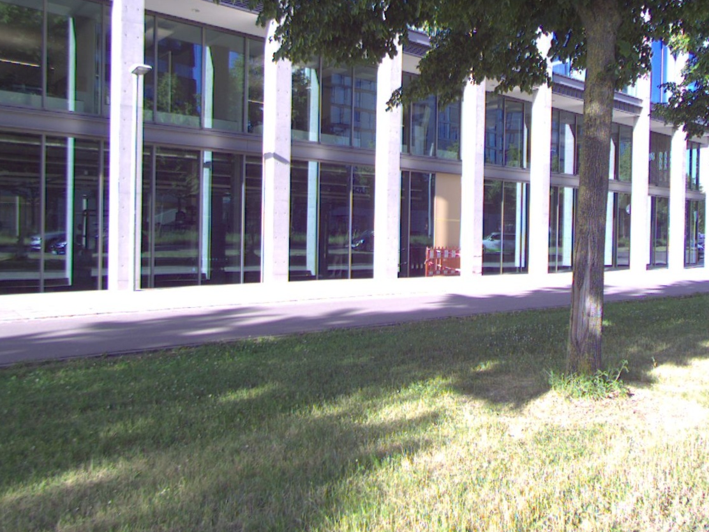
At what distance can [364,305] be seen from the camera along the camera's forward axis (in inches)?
479

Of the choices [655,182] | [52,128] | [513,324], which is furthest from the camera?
[655,182]

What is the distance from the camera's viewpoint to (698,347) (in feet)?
26.0

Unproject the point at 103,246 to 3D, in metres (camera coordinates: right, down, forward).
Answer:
(-5.99, -0.47, 15.45)

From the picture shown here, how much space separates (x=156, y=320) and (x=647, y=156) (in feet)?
78.8

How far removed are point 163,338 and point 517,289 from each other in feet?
33.1

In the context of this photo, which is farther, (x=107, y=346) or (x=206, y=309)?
(x=206, y=309)

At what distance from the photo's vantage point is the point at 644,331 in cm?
924

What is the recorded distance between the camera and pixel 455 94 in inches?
329

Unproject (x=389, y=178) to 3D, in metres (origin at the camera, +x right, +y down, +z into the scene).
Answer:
(1.03, -2.44, 18.17)

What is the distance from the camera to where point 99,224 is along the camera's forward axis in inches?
599

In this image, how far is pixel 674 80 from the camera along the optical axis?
42.8ft

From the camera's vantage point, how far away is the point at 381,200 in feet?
60.1

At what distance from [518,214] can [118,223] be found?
19.2 m

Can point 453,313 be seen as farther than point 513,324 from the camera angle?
Yes

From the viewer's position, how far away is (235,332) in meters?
9.12

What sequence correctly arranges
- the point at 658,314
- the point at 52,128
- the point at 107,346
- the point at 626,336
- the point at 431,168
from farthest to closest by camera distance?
1. the point at 431,168
2. the point at 52,128
3. the point at 658,314
4. the point at 626,336
5. the point at 107,346

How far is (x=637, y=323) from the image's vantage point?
1011 cm

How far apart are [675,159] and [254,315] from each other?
26240mm

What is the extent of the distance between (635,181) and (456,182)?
32.8 ft

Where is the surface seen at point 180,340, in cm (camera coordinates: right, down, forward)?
(-227, 93, 852)

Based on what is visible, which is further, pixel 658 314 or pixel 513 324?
pixel 658 314

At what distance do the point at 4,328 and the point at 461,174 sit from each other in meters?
16.7
